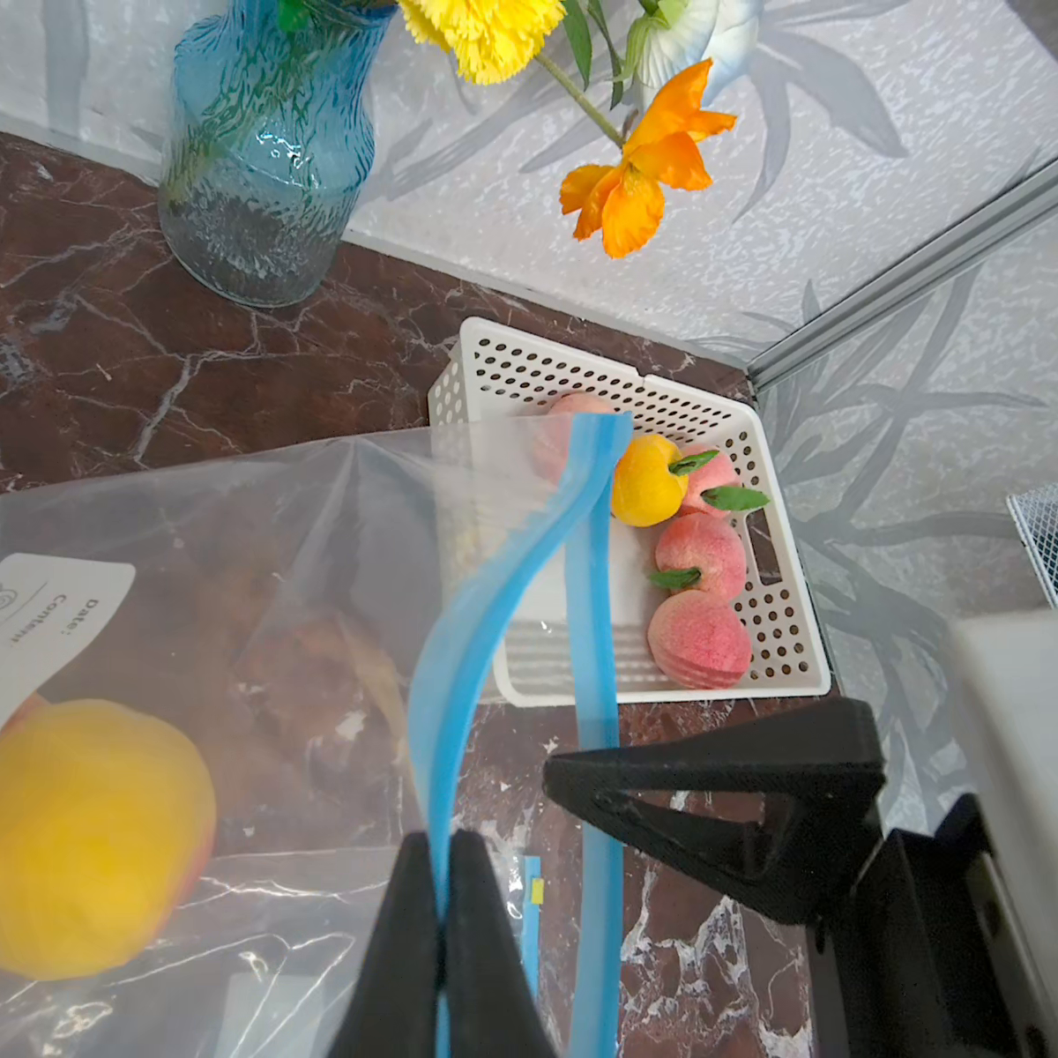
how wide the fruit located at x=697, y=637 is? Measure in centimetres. 7.1 cm
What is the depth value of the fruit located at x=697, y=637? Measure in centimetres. 46.5 cm
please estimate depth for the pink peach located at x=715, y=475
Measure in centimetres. 54.9 cm
